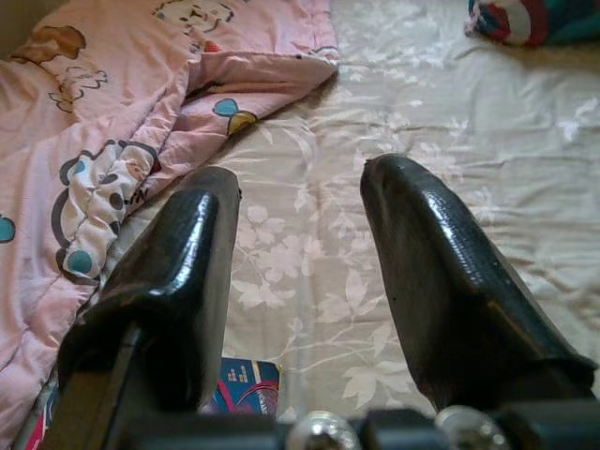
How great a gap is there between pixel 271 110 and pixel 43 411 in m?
0.494

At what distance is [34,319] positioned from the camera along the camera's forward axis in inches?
14.73

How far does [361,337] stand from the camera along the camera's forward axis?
0.392 metres

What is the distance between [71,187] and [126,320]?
0.474 m

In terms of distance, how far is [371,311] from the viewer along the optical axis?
1.348 feet

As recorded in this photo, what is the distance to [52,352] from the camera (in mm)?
362

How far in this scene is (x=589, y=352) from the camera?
0.380m

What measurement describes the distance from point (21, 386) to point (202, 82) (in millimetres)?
471

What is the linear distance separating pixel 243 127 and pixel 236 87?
3.02 inches

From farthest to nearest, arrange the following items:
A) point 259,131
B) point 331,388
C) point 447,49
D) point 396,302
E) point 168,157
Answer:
point 447,49, point 259,131, point 168,157, point 331,388, point 396,302

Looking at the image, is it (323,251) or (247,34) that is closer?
(323,251)

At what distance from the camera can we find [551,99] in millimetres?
666

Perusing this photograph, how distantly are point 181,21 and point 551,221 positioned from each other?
821 millimetres

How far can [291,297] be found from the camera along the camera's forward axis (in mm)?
421

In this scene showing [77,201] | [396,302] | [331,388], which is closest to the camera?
[396,302]

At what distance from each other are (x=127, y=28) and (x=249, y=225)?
0.615 m

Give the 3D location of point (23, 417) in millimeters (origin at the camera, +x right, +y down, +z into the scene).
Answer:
(-233, 165, 323)

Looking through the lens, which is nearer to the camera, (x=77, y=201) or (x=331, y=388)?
(x=331, y=388)

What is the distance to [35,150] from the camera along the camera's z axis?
491 mm

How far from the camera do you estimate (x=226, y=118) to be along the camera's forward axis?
0.582 m

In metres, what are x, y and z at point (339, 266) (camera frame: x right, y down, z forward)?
(0.049, 0.052, 0.449)

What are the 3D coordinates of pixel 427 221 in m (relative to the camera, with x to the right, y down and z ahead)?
(0.023, 0.000, 0.066)

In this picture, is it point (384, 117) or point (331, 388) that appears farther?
point (384, 117)
